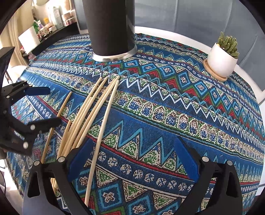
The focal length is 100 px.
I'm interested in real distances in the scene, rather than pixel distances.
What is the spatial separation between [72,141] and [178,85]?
0.18m

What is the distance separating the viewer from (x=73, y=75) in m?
0.18

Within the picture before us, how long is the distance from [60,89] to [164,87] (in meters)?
0.19

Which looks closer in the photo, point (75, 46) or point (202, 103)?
point (202, 103)

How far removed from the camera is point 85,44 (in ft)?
0.89

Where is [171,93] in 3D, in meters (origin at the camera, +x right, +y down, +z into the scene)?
(0.061, -0.027, 0.151)

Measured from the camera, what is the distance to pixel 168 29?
0.995 feet

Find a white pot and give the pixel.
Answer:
(220, 59)

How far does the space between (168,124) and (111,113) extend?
0.08m

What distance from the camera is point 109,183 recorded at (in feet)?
0.30

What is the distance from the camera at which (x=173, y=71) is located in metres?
0.17

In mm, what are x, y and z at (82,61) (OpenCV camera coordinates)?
(-122, -118, 208)

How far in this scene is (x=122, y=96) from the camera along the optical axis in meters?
0.15

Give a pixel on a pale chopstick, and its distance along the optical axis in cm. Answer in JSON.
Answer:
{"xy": [102, 126], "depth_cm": 12.5}

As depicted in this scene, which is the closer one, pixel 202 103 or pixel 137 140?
pixel 137 140

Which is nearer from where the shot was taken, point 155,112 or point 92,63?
point 155,112

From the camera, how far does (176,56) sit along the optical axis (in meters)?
0.21

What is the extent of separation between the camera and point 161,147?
11.1 cm

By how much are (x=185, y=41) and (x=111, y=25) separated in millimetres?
337
